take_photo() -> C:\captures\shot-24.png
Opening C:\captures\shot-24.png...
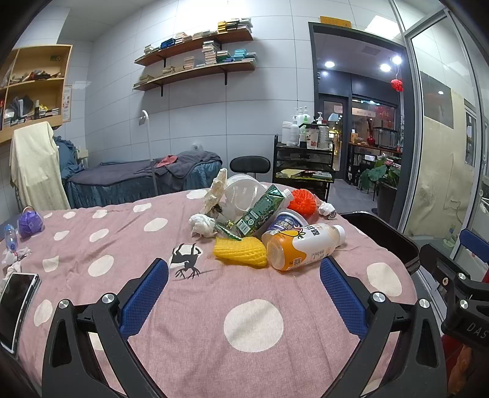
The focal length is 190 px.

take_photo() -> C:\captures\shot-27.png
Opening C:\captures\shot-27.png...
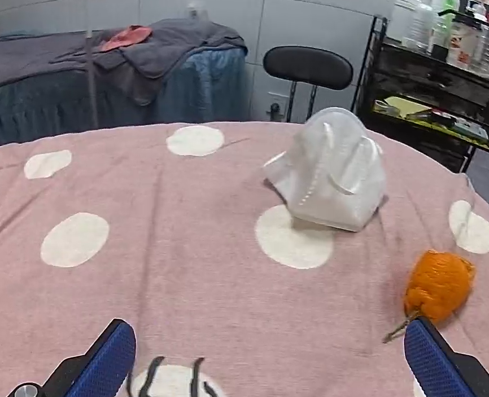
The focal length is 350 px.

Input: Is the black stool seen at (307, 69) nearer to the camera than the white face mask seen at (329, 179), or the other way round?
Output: The white face mask is nearer the lens.
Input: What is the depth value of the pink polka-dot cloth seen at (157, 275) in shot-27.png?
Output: Roughly 24.8 centimetres from the viewpoint.
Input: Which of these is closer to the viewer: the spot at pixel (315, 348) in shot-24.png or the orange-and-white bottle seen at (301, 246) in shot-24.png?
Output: The closer one is the spot at pixel (315, 348) in shot-24.png.
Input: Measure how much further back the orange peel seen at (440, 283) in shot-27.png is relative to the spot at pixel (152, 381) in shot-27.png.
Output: About 6.4 centimetres further away.
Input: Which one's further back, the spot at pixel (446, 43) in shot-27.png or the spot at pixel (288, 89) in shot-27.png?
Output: Farther: the spot at pixel (288, 89) in shot-27.png
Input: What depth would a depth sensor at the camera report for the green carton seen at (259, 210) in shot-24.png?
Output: Roughly 38.6 centimetres from the viewpoint.
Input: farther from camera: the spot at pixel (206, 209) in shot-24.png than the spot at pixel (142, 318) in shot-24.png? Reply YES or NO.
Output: YES
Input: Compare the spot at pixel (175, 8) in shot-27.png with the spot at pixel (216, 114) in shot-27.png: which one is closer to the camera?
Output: The spot at pixel (216, 114) in shot-27.png is in front.
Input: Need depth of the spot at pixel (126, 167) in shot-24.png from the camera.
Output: Roughly 138.7 centimetres.
